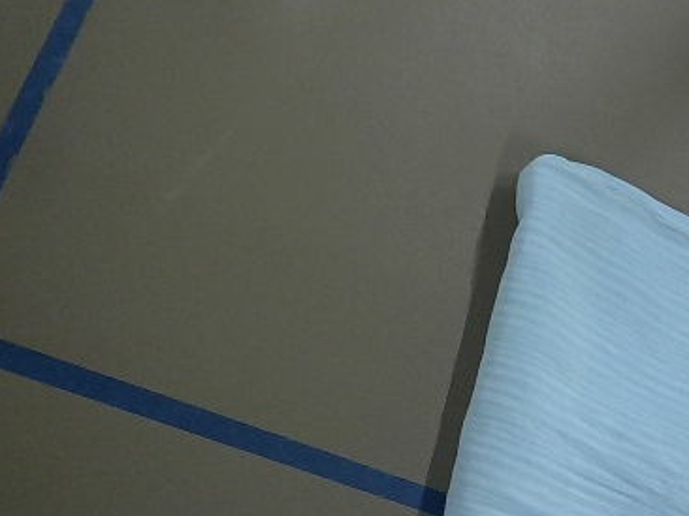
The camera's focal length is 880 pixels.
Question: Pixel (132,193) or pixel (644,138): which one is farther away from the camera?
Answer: pixel (644,138)

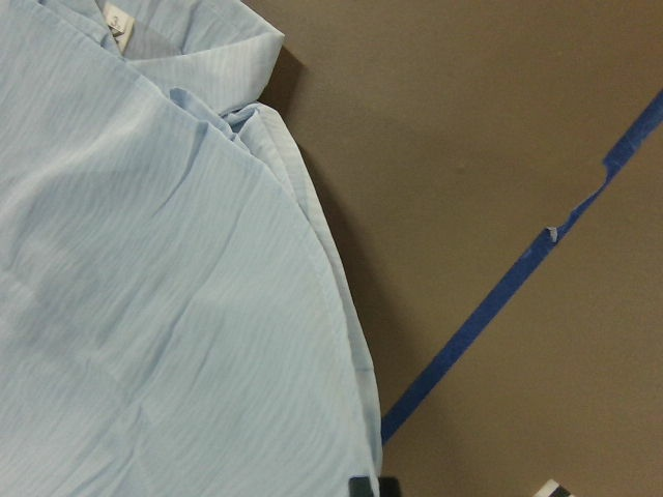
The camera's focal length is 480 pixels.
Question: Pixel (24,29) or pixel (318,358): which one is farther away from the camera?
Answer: pixel (24,29)

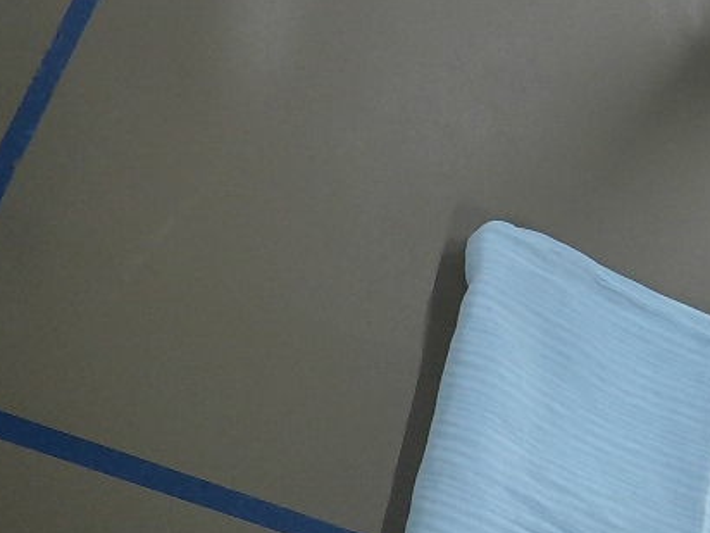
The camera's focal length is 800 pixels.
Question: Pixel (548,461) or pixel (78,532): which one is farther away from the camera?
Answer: pixel (548,461)

